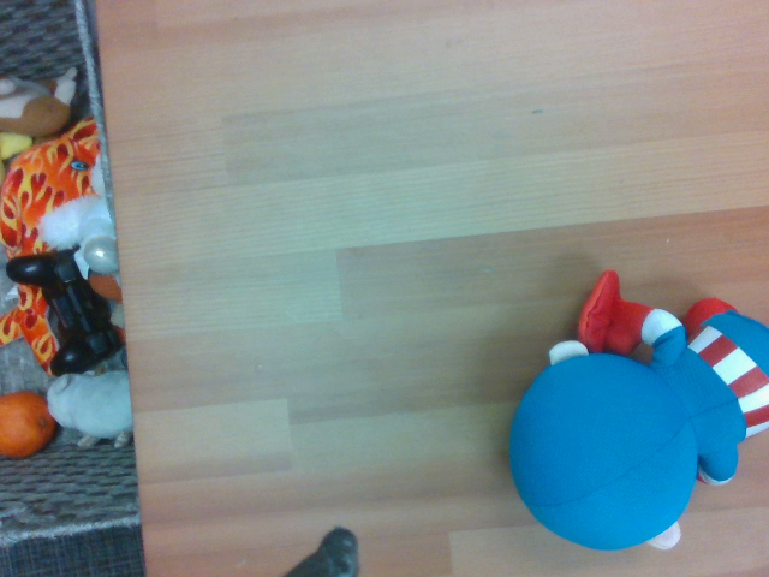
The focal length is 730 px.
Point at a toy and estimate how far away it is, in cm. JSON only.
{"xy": [615, 435], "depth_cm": 34.1}
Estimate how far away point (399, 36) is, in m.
0.454
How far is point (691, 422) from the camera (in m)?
0.355
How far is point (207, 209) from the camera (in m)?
0.456
